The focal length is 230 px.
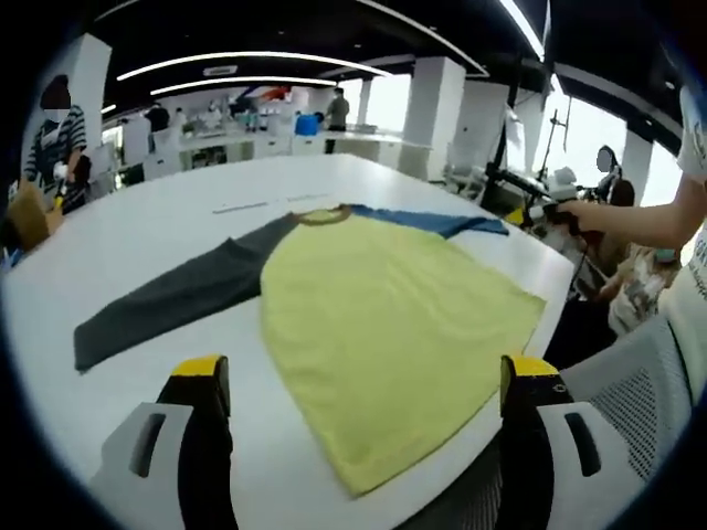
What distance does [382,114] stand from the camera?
472.3 cm

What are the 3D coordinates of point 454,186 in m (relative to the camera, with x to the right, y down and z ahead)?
(1.375, -1.146, 3.244)

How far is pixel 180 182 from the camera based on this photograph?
618mm

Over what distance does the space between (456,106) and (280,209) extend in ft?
14.606

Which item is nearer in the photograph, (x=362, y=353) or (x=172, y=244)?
(x=362, y=353)

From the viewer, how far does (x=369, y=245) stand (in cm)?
39.0

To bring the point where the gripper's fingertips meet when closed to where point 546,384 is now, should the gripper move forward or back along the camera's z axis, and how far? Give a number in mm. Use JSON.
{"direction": "back", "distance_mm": 61}

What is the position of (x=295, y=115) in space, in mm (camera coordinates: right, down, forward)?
(-728, -1562, 2079)

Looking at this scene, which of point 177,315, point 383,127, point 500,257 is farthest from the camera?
point 383,127

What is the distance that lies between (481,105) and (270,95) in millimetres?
5041

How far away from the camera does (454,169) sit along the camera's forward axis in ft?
9.936

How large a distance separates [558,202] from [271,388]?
22.06 inches

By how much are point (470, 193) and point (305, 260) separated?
2.675m

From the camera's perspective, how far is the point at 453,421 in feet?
0.522

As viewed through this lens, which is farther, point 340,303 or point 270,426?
point 340,303

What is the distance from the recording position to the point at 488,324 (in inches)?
10.42

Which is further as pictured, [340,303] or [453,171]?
[453,171]

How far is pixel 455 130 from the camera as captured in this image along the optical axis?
3.692 metres

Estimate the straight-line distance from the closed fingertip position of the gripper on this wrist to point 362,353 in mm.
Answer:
102

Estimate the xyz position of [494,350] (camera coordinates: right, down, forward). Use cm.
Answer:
(15.1, 10.3, 22.8)

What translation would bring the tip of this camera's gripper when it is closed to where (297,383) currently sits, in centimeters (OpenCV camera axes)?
(-5.6, 5.8, 5.9)

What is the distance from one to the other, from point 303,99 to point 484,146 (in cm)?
458.2

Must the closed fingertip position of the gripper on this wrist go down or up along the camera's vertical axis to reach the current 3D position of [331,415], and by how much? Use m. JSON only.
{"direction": "down", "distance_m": 0.076}

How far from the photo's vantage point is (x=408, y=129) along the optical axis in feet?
12.734

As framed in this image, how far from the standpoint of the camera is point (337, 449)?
0.137 m

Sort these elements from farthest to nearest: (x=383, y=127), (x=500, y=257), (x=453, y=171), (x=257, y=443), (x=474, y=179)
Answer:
(x=383, y=127)
(x=453, y=171)
(x=474, y=179)
(x=500, y=257)
(x=257, y=443)

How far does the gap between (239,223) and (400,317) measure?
0.344 m
